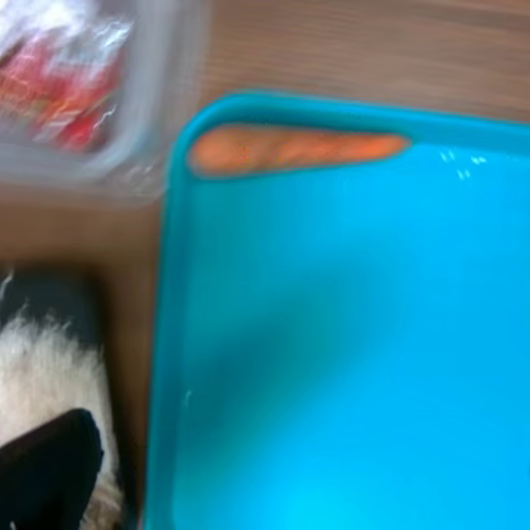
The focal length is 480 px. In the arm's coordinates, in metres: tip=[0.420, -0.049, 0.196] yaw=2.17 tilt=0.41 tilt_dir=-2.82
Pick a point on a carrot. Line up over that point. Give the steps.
Carrot: at (240, 149)
Spot straight below the gripper: (279, 301)
Error right in the image ≈ -0.021 m
Error up in the image ≈ 0.086 m
Image right, in the arm's axes = (cos(yaw), sin(yaw)) = (cos(2.17), sin(2.17)) = (-0.564, 0.826)
Image up, in the arm's axes = (-sin(yaw), cos(yaw)) = (-0.826, -0.564)
Move = error right × image right + error up × image up = -0.021 × (-0.564, 0.826) + 0.086 × (-0.826, -0.564) = (-0.059, -0.066) m
Target = tip + move = (0.420, -0.049) + (-0.059, -0.066) = (0.361, -0.115) m
Length of the move = √((-0.059)² + (-0.066)²) = 0.089 m
Lined up to begin with (within 0.02 m)? 0.089 ≥ 0.02, so no
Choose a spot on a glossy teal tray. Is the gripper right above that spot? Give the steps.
Glossy teal tray: at (510, 278)
Spot straight below the gripper: (279, 301)
Error right in the image ≈ 0.147 m
Error up in the image ≈ 0.013 m
Image right, in the arm's axes = (cos(yaw), sin(yaw)) = (cos(2.17), sin(2.17)) = (-0.564, 0.826)
Image up, in the arm's axes = (-sin(yaw), cos(yaw)) = (-0.826, -0.564)
Move = error right × image right + error up × image up = 0.147 × (-0.564, 0.826) + 0.013 × (-0.826, -0.564) = (-0.094, 0.114) m
Target = tip + move = (0.420, -0.049) + (-0.094, 0.114) = (0.326, 0.065) m
Length of the move = √((-0.094)² + 0.114²) = 0.148 m
Lined up (within 0.02 m)? 0.148 ≥ 0.02, so no
